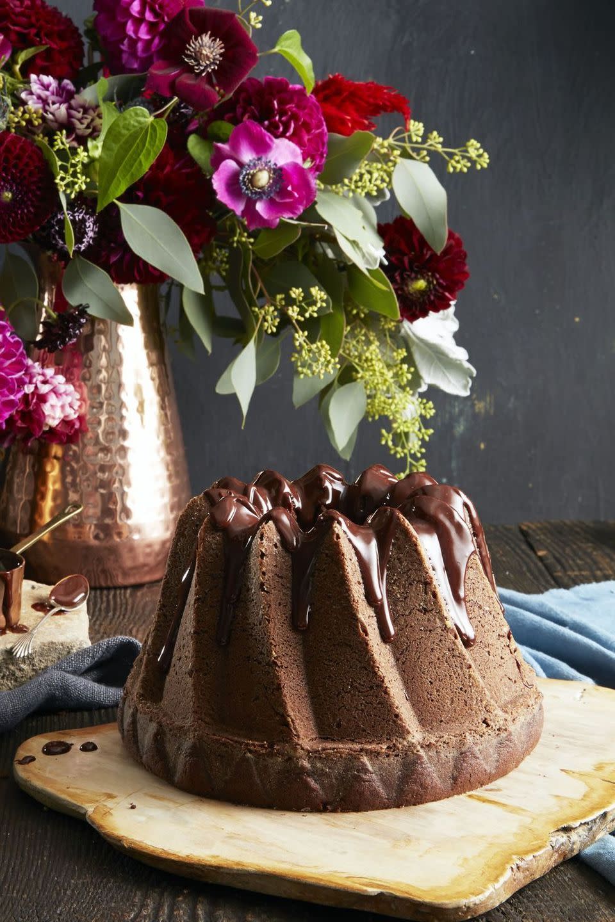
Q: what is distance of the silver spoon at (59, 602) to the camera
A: 46.3 inches.
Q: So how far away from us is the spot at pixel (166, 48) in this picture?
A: 47.1 inches.
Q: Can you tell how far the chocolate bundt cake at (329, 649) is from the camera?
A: 38.2 inches.
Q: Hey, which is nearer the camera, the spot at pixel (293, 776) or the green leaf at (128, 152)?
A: The spot at pixel (293, 776).
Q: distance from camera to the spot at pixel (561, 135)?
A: 63.7 inches.
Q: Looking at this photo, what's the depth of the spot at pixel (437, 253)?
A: 50.7 inches.
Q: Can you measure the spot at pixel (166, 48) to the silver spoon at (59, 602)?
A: 16.1 inches.
